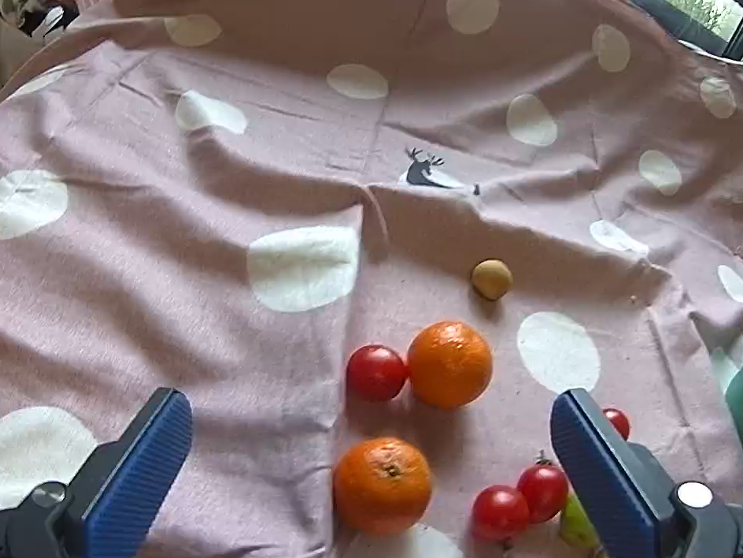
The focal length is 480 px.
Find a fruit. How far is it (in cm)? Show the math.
Position in the image: (447, 357)
Opposite edges: (435, 323), (463, 404)
Size in the image = sqrt((463 - 435)^2 + (404 - 323)^2) = 86 px
Real size ≈ 4.4 cm
Distance from the camera = focal length * real size / size in the image = 480 * 4.4 / 86 = 24.6 cm
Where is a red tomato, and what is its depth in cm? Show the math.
Position in the image: (377, 371)
Opposite edges: (363, 397), (388, 348)
Size in the image = sqrt((388 - 363)^2 + (397 - 348)^2) = 55 px
Real size ≈ 2.8 cm
Distance from the camera = focal length * real size / size in the image = 480 * 2.8 / 55 = 24.4 cm
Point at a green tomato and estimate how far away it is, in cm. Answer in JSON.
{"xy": [578, 538], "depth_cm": 19.7}
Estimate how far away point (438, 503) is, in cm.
21.3
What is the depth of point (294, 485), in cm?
17.4
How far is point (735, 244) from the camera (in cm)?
52.1
